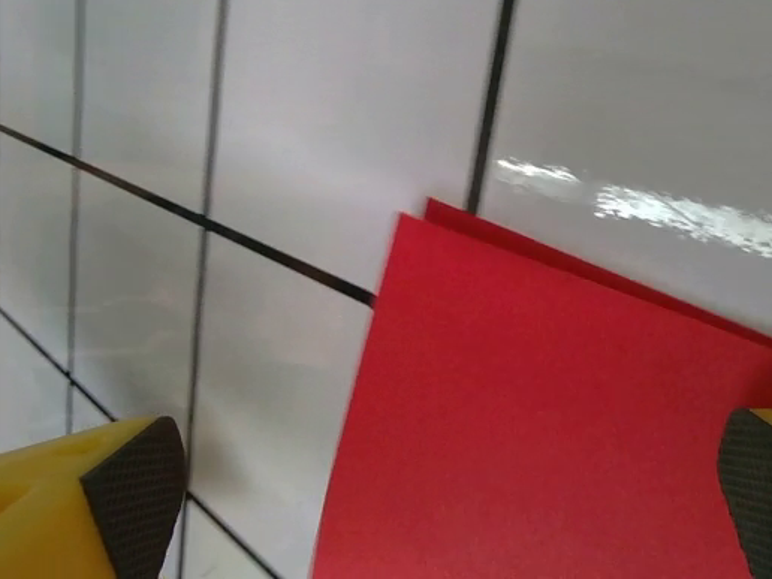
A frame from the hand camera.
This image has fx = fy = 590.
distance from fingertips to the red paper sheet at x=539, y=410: 3.1 centimeters
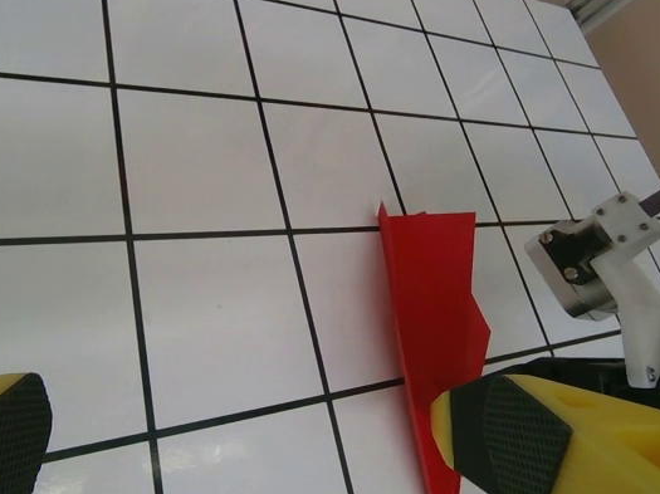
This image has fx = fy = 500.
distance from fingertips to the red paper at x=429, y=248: 25.2 centimeters
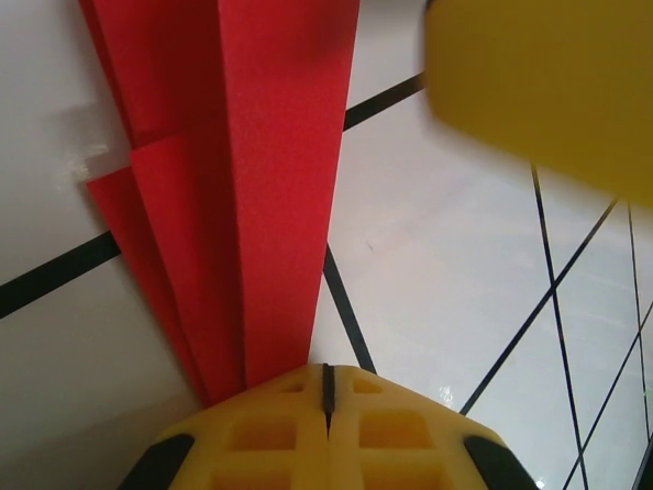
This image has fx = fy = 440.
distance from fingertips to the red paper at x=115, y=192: 5.9 centimeters
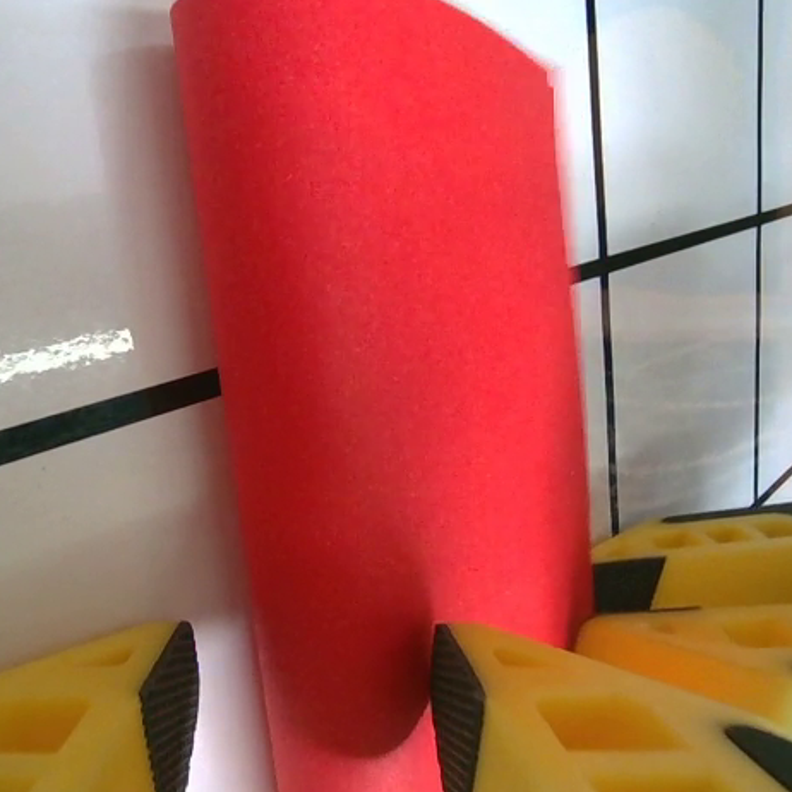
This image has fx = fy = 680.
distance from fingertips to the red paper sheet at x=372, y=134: 6.9 centimeters
